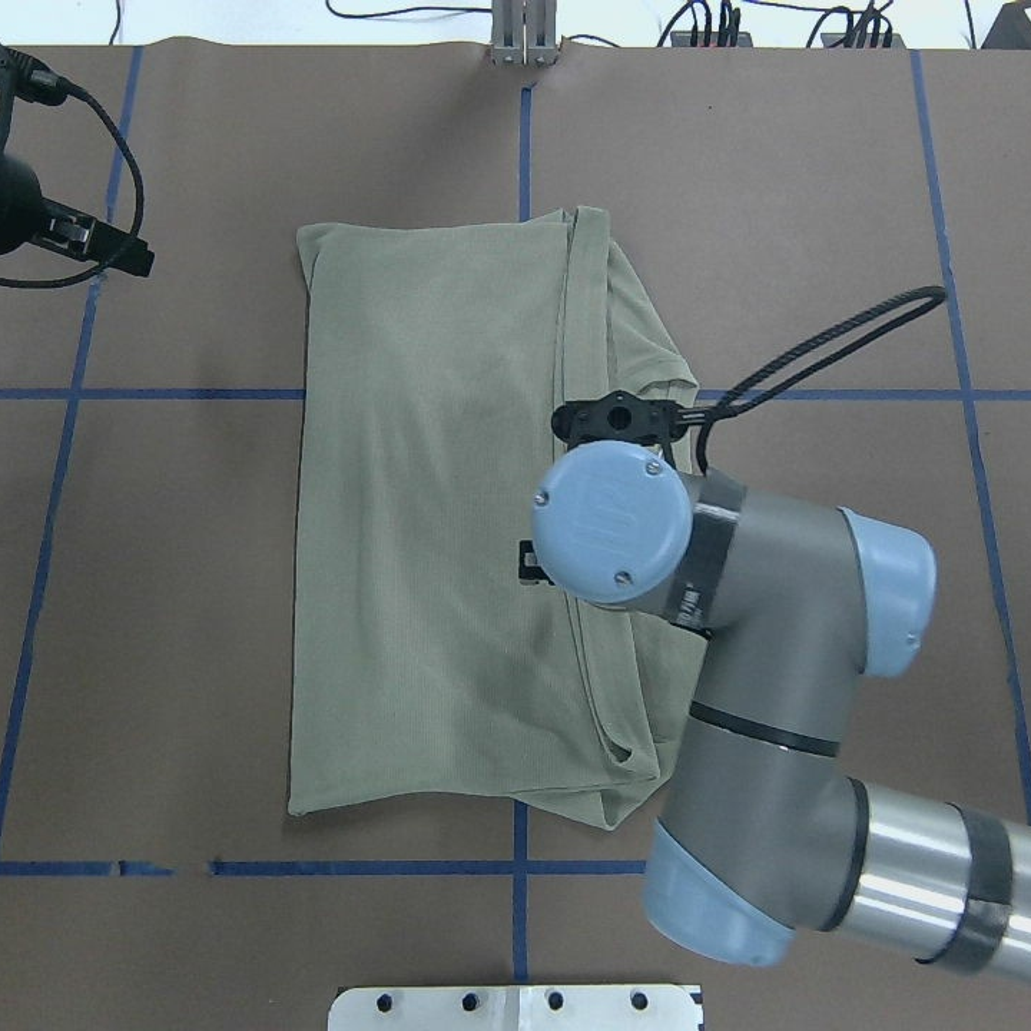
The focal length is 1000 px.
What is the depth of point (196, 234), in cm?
95.5
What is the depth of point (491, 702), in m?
0.793
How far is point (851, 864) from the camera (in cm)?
45.7
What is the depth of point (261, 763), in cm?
78.5
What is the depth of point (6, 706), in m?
0.796
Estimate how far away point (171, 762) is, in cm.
78.4
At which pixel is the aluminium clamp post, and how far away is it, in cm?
(523, 30), 99.0 cm
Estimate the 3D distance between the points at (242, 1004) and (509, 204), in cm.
72.5
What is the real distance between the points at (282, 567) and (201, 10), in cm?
76.6
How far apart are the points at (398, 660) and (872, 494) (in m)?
0.427
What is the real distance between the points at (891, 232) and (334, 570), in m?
0.618
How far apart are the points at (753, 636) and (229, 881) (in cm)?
49.0
